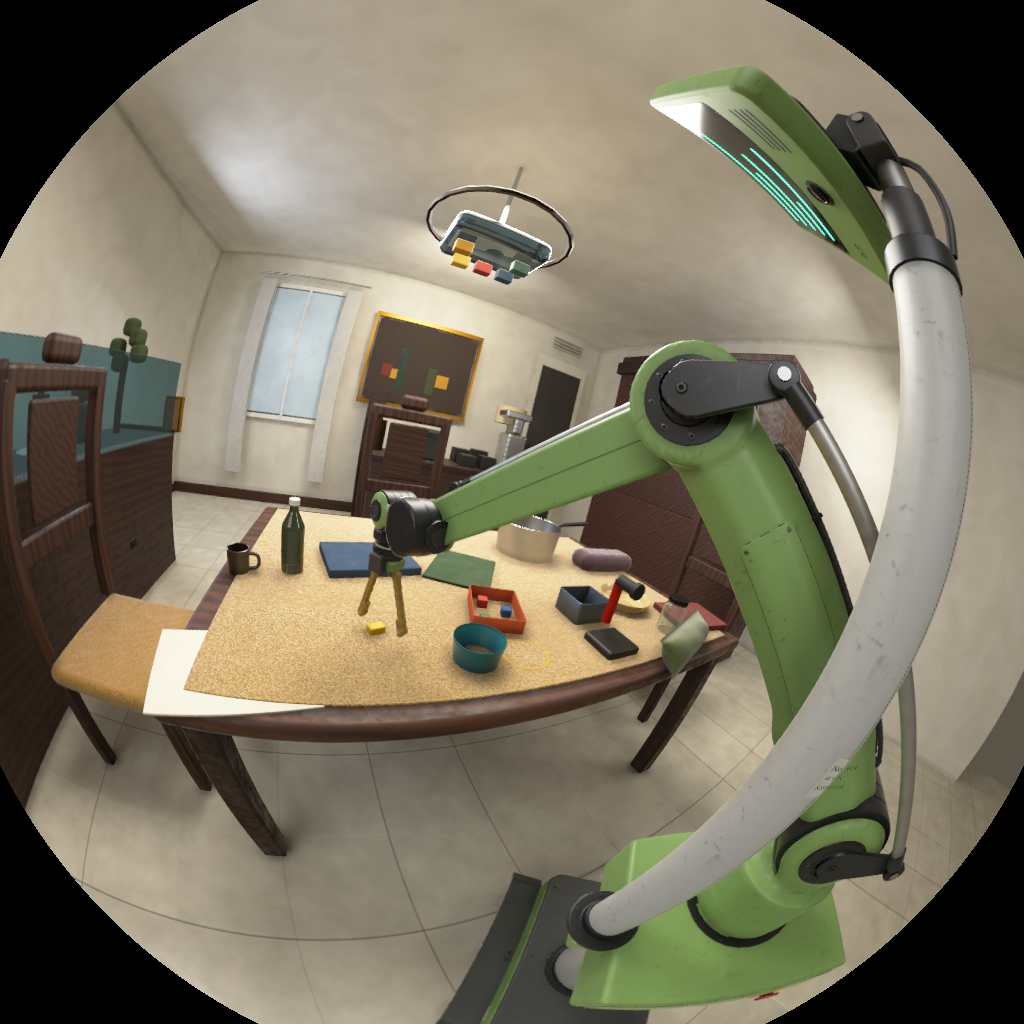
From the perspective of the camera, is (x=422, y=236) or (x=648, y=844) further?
(x=422, y=236)

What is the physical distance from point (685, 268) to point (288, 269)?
14.024 feet

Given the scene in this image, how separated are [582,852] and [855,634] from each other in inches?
53.78

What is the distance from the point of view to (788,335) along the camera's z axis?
7.496 ft

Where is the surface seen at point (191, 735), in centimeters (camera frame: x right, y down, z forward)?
(-59.2, 41.3, 33.7)

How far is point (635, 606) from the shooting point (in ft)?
3.92

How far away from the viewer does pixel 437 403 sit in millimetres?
4107

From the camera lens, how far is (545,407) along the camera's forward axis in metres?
4.80

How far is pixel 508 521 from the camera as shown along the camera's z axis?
1.548ft

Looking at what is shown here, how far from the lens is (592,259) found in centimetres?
241.7

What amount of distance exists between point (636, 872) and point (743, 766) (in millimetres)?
1737

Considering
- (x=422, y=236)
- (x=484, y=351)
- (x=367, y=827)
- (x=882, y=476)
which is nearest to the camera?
(x=367, y=827)

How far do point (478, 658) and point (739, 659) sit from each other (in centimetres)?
292.7

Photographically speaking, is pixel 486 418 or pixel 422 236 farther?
pixel 486 418

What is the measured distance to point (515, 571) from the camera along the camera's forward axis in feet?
4.26

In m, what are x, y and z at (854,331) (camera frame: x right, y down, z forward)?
(2.901, -1.529, 1.572)

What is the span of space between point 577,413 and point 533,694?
496.8cm

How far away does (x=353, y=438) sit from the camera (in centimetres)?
384.8

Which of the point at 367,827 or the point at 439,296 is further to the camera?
the point at 439,296

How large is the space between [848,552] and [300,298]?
6.08 meters

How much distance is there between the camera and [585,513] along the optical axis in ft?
16.59

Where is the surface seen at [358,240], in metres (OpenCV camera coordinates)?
(-1.582, -2.799, 2.524)

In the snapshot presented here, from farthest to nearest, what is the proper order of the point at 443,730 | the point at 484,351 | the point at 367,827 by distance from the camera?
the point at 484,351, the point at 367,827, the point at 443,730
